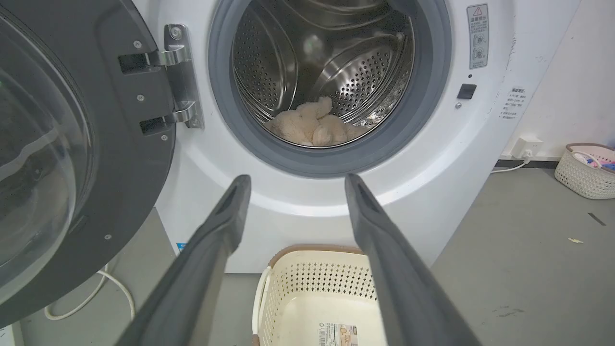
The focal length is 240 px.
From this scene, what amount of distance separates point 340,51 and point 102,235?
65.9 centimetres

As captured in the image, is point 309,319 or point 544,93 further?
point 544,93

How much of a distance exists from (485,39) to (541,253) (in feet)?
2.485

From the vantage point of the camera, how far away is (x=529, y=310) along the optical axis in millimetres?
542

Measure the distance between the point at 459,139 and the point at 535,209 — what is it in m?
0.793

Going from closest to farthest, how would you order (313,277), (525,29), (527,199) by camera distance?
(525,29) → (313,277) → (527,199)

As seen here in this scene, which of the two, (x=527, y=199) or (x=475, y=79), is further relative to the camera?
(x=527, y=199)

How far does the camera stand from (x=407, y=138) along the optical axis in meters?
0.385

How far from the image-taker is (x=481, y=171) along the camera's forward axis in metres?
0.400

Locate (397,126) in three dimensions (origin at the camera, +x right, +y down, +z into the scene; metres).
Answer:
(0.161, -0.069, 0.397)

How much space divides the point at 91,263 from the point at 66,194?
17.0cm

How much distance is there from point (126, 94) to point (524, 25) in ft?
1.594

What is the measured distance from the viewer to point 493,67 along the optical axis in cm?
32.0

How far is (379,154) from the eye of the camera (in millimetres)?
401

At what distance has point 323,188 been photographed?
0.442m

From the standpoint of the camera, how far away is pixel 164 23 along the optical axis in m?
0.286

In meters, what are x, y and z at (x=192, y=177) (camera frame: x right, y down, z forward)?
(-0.188, 0.018, 0.399)

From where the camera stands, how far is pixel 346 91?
70.3 centimetres

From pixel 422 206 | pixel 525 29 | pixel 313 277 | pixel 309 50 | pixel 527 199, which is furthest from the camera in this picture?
pixel 527 199

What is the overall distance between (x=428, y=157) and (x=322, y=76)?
414 millimetres

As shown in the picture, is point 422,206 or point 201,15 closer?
point 201,15

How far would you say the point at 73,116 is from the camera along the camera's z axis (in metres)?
0.229

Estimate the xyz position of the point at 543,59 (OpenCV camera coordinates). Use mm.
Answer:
(327, -146, 298)
